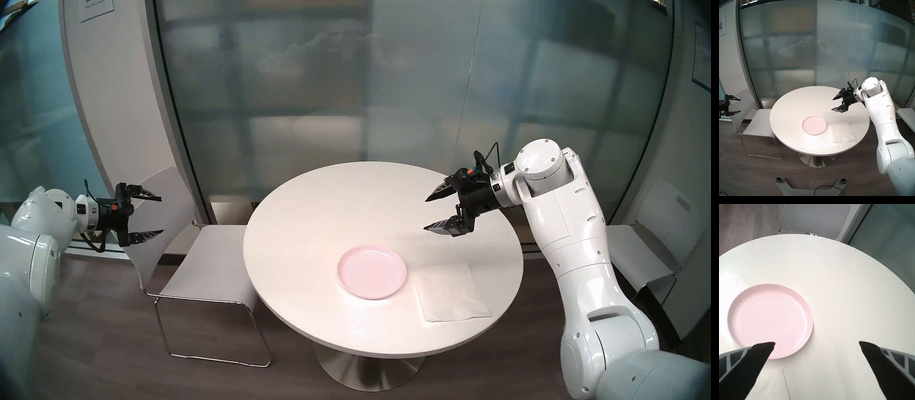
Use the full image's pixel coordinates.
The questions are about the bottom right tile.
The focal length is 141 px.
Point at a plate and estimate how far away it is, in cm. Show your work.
Location: (769, 320)
Endpoints: (731, 303), (810, 336)
Size in pixels = sqrt((810 - 731)^2 + (336 - 303)^2) = 86 px
Real size: about 19.2 cm
Distance = focal length * real size / size in pixels = 141 * 19.2 / 86 = 31.5 cm
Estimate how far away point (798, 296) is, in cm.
37.4
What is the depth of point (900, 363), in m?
0.07
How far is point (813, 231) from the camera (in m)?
1.06
